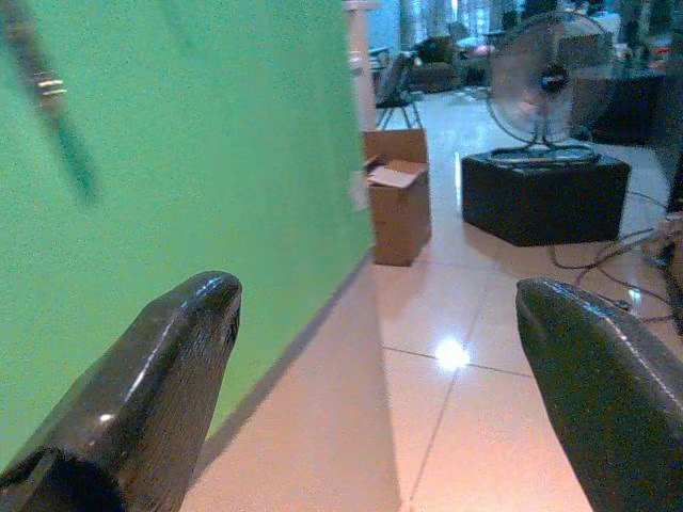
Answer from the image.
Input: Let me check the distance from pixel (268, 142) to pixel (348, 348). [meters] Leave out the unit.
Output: 0.273
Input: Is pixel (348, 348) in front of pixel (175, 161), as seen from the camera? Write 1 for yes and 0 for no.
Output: 0
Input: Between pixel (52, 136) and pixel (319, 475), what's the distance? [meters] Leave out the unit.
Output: 0.426
